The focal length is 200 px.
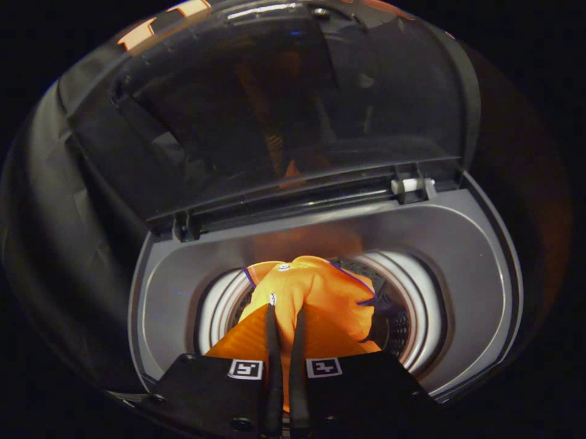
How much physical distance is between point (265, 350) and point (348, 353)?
4.1 cm

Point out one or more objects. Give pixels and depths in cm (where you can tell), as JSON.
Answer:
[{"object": "washing machine drum", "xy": [414, 305], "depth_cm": 16.0}, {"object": "open lid", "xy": [281, 103]}]

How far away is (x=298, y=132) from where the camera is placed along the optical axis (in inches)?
6.41

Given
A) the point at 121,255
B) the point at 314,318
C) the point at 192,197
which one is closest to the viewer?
the point at 314,318

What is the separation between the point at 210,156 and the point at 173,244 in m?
0.120

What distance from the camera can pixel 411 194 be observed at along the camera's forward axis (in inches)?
6.08

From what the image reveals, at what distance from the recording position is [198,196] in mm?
206

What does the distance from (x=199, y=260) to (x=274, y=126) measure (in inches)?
7.36

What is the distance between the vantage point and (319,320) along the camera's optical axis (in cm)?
10.6

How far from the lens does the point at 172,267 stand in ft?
0.621

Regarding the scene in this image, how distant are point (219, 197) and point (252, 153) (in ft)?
0.208

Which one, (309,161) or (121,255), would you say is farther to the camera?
(121,255)

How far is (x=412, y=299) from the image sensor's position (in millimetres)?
164

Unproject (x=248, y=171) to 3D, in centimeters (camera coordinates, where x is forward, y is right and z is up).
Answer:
(18.9, -4.4, 5.6)

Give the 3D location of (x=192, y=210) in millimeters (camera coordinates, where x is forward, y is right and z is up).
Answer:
(202, -114, 12)

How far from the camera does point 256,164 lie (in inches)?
7.28

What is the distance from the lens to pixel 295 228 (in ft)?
0.598

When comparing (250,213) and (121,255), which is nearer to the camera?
(250,213)
